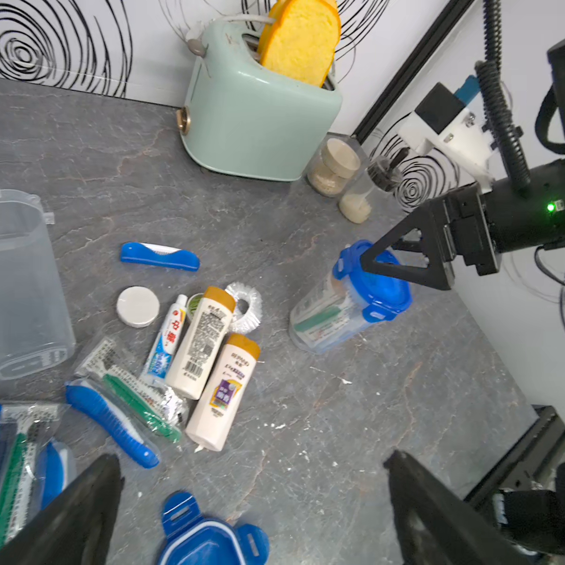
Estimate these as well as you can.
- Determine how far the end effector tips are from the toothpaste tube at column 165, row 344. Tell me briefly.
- Estimated at 26.8 cm.
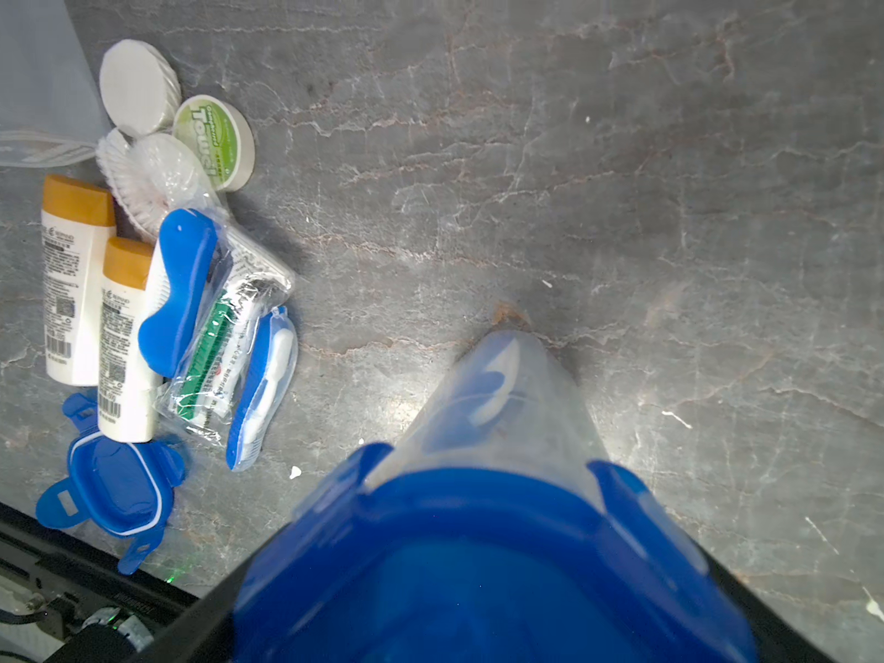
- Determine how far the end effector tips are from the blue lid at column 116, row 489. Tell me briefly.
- Estimated at 34.1 cm.
